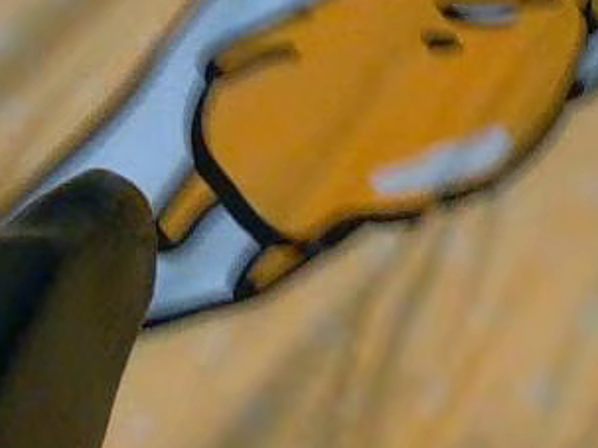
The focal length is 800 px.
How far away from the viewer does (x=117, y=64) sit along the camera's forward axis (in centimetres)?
26.5

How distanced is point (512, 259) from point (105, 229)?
171mm

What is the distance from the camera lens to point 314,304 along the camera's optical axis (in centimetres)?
22.9

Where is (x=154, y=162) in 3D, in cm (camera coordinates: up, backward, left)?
(1.9, -24.6, 4.3)

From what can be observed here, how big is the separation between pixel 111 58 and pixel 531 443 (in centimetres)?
17.5

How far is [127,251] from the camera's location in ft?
0.317

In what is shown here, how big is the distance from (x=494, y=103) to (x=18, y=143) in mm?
151

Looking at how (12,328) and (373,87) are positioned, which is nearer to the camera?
(12,328)

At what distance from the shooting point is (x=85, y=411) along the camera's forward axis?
84 millimetres

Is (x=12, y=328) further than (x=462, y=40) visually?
No

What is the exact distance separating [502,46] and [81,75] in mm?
143

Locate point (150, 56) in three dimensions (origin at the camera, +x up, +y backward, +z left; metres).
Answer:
(0.056, -0.268, 0.049)

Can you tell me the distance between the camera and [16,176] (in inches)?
9.52

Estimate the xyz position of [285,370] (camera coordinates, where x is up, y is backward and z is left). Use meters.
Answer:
(-0.039, -0.222, 0.003)

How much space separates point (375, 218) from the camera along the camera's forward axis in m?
0.241

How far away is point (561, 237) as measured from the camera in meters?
0.239

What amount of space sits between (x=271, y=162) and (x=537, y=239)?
0.276 feet

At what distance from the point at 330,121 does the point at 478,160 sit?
4.9 cm

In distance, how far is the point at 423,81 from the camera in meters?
0.264

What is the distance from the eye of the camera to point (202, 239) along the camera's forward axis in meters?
0.234
